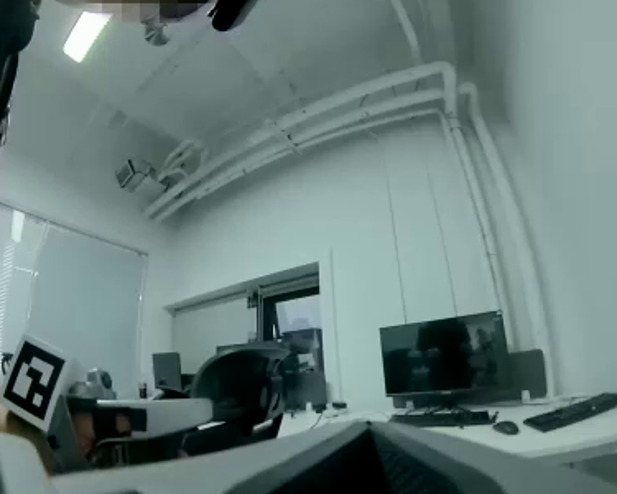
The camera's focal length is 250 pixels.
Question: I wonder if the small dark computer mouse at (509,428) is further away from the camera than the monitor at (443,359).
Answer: no

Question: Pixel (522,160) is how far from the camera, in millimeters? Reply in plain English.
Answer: Along the camera's viewing axis, pixel (522,160) is 1279mm out.

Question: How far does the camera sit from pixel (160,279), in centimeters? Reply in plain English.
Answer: Pixel (160,279) has a depth from the camera of 282.3cm.

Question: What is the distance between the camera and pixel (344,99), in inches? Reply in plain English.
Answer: In camera coordinates, pixel (344,99) has a depth of 66.9in.

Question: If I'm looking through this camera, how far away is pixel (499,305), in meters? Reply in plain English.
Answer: From the viewpoint of this photo, pixel (499,305) is 1.005m away.

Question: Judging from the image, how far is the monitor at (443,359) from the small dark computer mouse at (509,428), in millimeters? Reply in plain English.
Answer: Going straight from the monitor at (443,359) to the small dark computer mouse at (509,428) covers 460mm.

